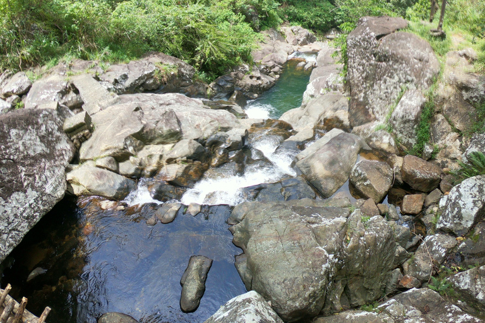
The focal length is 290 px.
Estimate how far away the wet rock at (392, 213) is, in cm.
639.5
